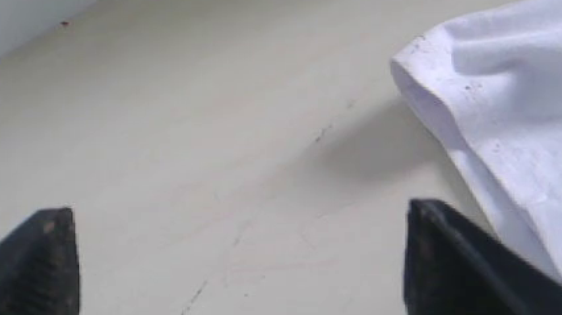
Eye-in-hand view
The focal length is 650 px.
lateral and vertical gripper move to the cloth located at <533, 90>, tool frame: right 146 millimeters / down 46 millimeters
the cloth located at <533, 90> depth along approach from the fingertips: 197 millimeters
